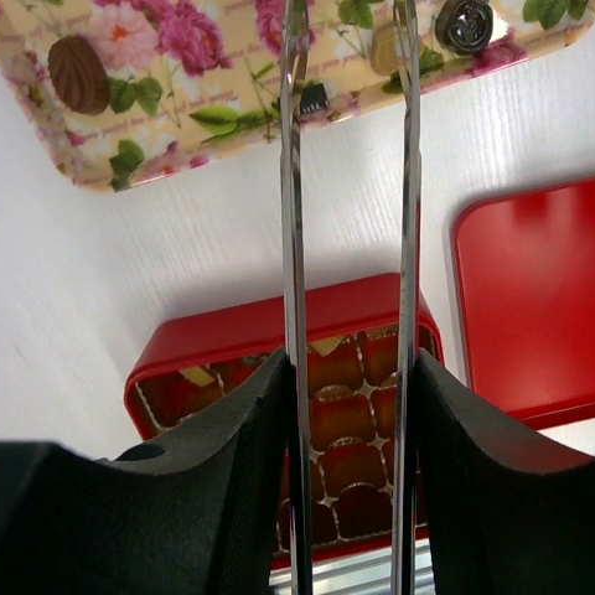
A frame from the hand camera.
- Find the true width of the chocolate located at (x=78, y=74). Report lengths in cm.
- 2.6 cm
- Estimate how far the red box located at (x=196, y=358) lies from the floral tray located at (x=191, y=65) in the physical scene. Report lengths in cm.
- 15.5 cm
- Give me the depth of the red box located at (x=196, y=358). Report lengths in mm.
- 268 mm
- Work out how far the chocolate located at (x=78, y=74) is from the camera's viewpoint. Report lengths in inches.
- 9.2 in
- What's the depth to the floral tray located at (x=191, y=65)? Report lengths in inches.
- 9.8 in
